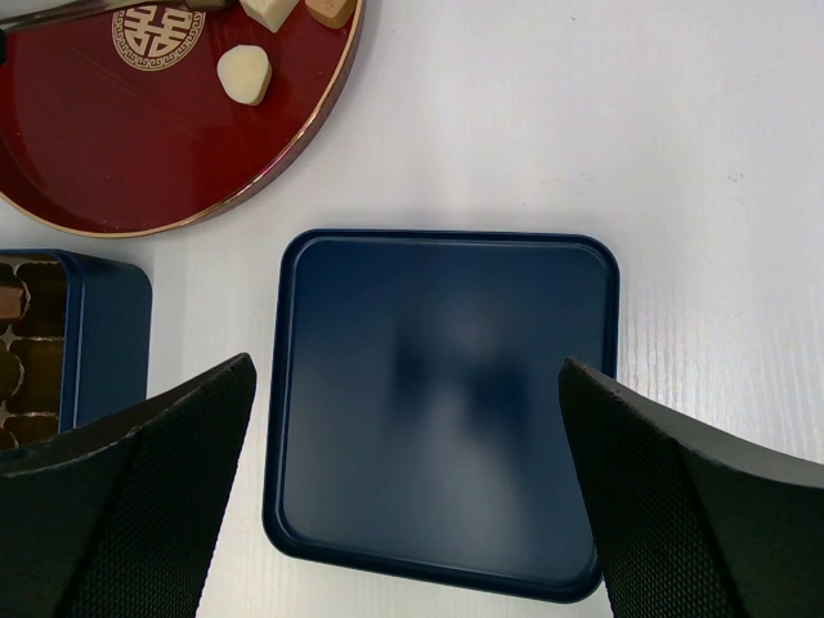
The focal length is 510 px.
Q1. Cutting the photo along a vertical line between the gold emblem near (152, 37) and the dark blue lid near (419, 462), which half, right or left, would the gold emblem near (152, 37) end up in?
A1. Left.

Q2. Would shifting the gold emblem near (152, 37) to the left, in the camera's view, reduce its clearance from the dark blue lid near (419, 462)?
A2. No.

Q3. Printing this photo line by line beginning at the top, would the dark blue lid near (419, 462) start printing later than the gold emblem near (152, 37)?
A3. Yes.

